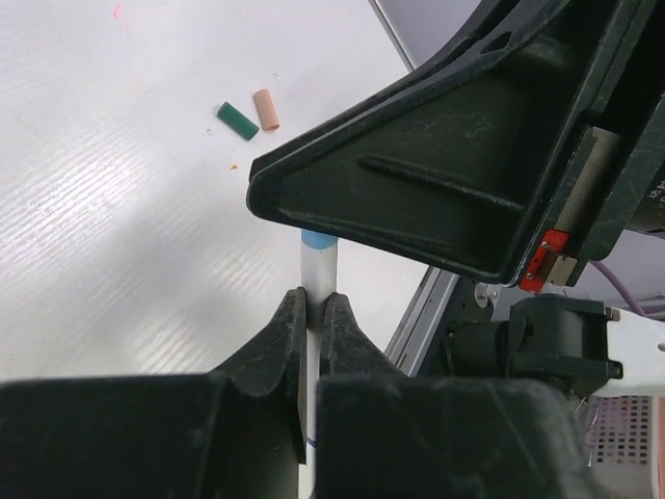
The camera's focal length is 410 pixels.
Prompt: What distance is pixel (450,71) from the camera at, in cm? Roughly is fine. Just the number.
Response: 11

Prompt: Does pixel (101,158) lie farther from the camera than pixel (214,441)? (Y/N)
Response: Y

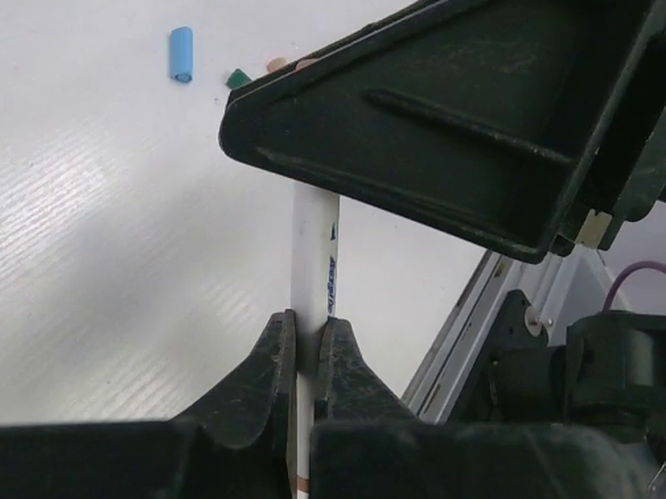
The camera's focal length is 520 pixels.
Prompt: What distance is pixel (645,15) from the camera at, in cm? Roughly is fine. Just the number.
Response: 11

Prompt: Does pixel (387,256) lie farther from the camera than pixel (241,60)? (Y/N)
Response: Y

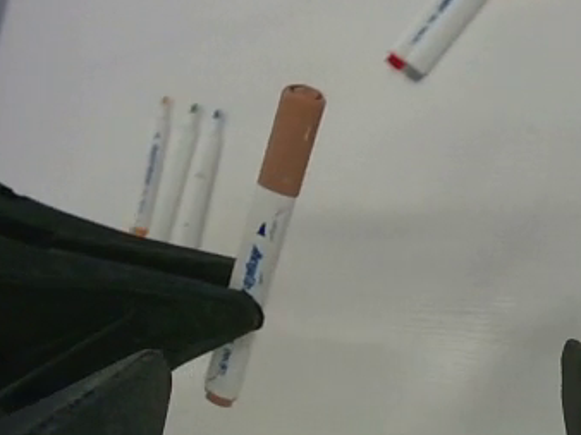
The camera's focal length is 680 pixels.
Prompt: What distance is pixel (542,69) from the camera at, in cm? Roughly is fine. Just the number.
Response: 33

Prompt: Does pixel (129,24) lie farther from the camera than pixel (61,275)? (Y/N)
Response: Y

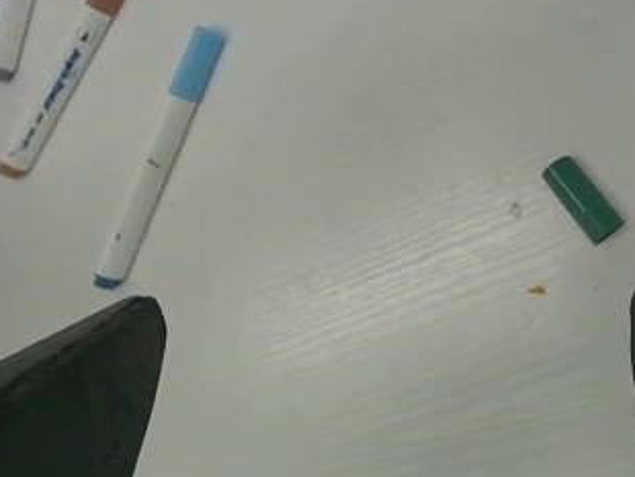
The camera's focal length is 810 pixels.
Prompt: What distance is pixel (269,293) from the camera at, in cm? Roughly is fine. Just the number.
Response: 33

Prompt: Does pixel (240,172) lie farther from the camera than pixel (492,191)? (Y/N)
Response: Y

